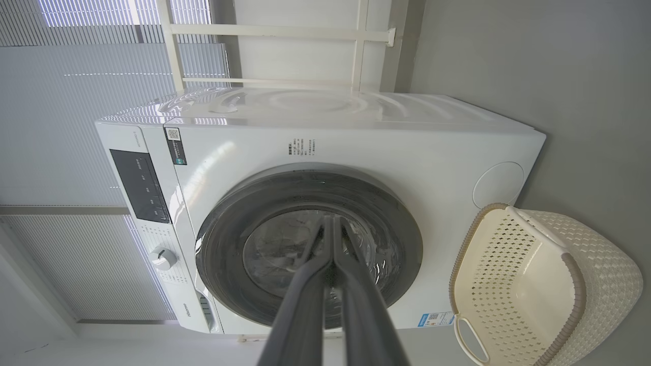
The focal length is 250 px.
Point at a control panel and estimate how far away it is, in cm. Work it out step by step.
Location: (139, 185)
Endpoints: (129, 151), (154, 221)
Apparent size = √((154 − 129)² + (221 − 151)²) = 74 px
Physical size ≈ 14.7 cm
Depth = focal length × physical size ÷ apparent size = 250 × 14.7 ÷ 74 = 49.7 cm
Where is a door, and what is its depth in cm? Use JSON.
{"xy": [228, 239], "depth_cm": 48.4}
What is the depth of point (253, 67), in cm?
129.4
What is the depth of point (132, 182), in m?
0.457
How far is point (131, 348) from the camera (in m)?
1.944
